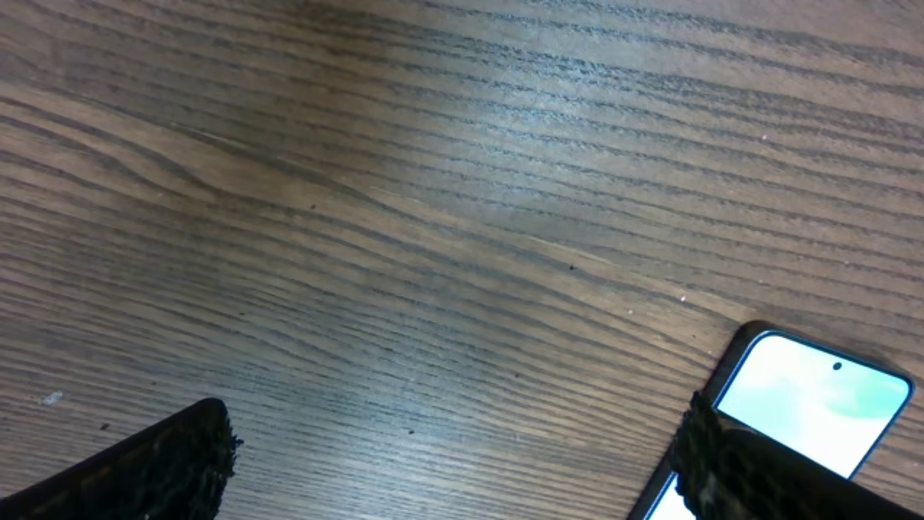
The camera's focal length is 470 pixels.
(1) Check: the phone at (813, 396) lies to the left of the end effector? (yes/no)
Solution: no
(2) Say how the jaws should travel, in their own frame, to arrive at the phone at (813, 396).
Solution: 13.3 centimetres to the right, 5.1 centimetres down, 6.5 centimetres forward
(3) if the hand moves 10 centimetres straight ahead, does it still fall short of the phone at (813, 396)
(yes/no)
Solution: no
